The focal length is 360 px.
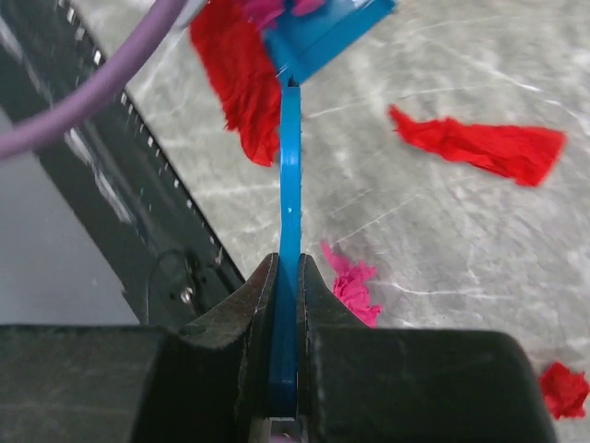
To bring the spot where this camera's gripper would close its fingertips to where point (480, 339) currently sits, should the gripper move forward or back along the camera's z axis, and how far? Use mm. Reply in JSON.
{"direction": "back", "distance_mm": 116}

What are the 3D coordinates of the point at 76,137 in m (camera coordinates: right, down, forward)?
(-0.203, -0.073, 0.323)

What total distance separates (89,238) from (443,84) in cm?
34.2

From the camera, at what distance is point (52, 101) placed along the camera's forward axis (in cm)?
31.7

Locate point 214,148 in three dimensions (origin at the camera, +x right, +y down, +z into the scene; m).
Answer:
(-0.072, -0.059, 0.300)

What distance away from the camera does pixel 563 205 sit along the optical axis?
252 millimetres

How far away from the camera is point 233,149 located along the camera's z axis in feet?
0.972

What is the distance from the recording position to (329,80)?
10.42 inches

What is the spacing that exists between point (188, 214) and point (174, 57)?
12.9 centimetres

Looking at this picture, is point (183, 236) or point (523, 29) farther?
point (183, 236)

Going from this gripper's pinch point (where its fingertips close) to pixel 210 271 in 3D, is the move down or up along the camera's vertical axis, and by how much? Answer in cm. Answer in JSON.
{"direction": "down", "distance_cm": 2.9}

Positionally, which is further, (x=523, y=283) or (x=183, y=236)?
(x=183, y=236)

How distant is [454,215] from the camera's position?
271 mm

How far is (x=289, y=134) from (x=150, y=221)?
0.741 ft

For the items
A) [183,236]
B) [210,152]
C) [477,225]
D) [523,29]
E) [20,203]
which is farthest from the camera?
[20,203]

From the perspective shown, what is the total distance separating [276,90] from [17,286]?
0.361 metres

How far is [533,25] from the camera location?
228 millimetres

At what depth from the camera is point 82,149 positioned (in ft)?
1.063

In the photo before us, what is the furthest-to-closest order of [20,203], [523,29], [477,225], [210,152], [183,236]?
[20,203], [183,236], [210,152], [477,225], [523,29]

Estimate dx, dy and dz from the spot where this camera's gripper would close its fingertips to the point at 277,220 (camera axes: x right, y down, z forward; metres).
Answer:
(-0.016, -0.018, 0.156)

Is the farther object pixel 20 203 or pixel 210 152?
pixel 20 203

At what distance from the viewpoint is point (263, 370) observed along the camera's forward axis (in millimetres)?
76

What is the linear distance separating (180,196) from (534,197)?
0.279 meters

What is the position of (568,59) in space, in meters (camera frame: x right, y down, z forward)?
(0.170, -0.102, 0.229)

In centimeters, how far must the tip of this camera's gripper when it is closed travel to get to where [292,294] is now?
3.7

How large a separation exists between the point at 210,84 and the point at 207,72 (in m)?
0.018

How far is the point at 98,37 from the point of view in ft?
0.970
